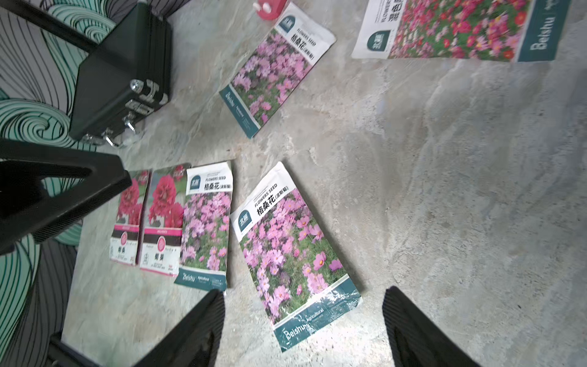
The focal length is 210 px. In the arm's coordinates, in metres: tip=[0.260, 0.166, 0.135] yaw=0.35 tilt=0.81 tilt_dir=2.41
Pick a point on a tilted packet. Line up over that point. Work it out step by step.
Tilted packet: at (298, 248)
Where the gripper would land: (357, 263)
Offset right in the image ≈ -0.065 m
Offset up in the image ≈ 0.012 m
Image right, in the arm's axes = (cos(yaw), sin(yaw)) = (cos(0.35), sin(0.35)) = (0.939, 0.343)
Image up, in the arm's axes = (-sin(yaw), cos(yaw)) = (-0.343, 0.939)
Move = offset right × image right + offset up × image up = -0.065 × (0.939, 0.343) + 0.012 × (-0.343, 0.939) = (-0.065, -0.011) m
Target = tip + move = (0.260, 0.166) + (-0.065, -0.011) = (0.195, 0.155) m
Length of the move = √((-0.065)² + (-0.011)²) = 0.066 m
Already lined up (within 0.02 m)? 0.066 ≥ 0.02, so no
